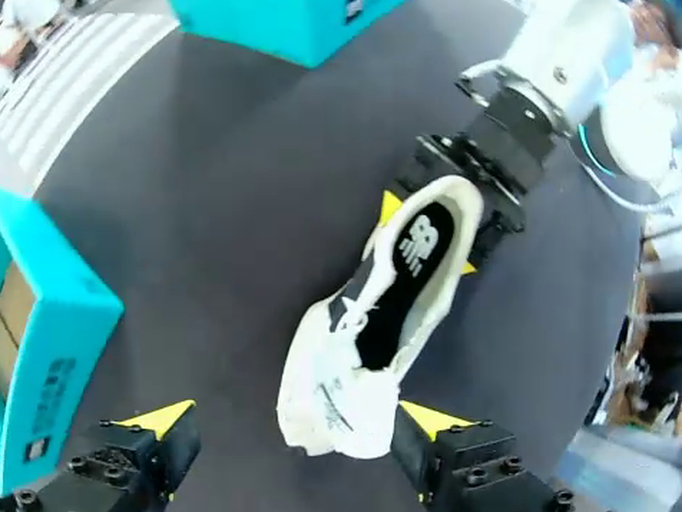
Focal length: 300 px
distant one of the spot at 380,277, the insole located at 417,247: The insole located at 417,247
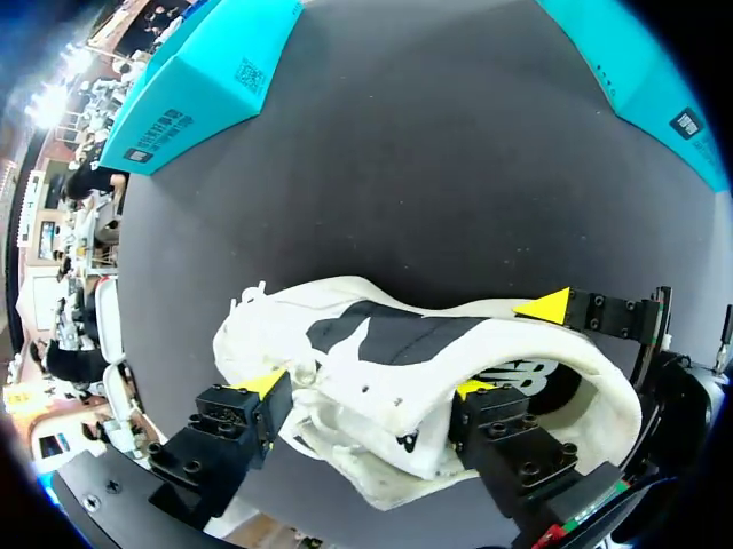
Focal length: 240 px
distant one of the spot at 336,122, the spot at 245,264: The spot at 245,264
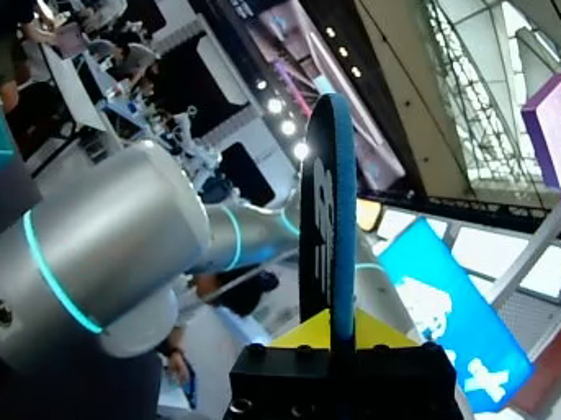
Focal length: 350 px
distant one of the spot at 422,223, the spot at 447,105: The spot at 447,105
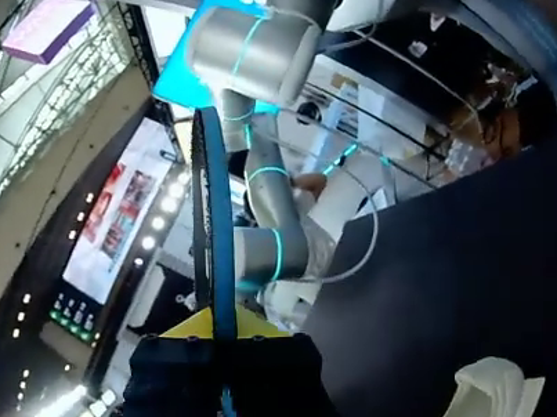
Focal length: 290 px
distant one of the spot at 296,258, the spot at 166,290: The spot at 166,290
